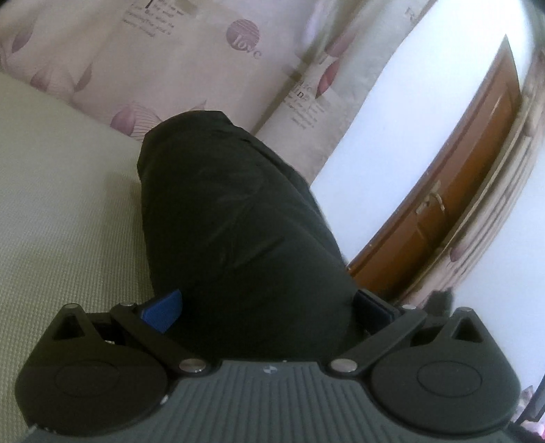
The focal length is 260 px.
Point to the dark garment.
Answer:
[237,213]

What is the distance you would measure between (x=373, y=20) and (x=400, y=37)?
154 mm

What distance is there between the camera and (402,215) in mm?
1002

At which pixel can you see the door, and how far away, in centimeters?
(456, 164), 94.7 centimeters

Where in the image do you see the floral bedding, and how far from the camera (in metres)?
(140,56), 0.401 metres

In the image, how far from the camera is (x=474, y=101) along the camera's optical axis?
808mm

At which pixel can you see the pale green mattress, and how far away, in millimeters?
(57, 191), 192 millimeters

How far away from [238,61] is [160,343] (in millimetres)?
585

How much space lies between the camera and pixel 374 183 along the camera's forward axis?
865 mm

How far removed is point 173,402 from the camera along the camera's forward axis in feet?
0.146

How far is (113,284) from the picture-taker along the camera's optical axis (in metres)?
0.165

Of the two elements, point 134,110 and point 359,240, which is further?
point 359,240

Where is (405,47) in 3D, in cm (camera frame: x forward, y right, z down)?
(59.9, 42.1, -55.1)

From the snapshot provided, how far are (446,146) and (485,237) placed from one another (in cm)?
67.8

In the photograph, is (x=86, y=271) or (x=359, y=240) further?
(x=359, y=240)

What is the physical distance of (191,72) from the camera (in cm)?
47.2

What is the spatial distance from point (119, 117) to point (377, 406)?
61.3 centimetres

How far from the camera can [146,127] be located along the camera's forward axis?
0.503 m

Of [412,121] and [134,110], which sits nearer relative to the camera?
[134,110]

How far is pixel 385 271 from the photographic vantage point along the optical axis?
3.866 feet

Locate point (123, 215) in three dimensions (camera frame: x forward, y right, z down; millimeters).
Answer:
(250, -161, -8)
